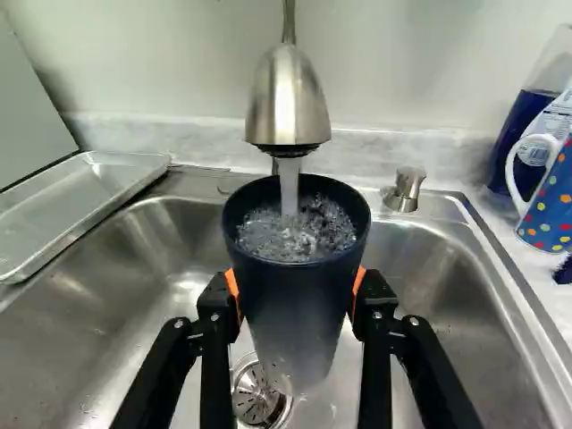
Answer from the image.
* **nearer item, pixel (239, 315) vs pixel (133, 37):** pixel (239, 315)
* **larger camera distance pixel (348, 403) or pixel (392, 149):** pixel (392, 149)
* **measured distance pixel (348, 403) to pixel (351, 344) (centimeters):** 8.4
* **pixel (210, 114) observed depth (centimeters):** 42.4
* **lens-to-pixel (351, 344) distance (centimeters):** 37.4
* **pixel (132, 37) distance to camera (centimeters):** 36.0
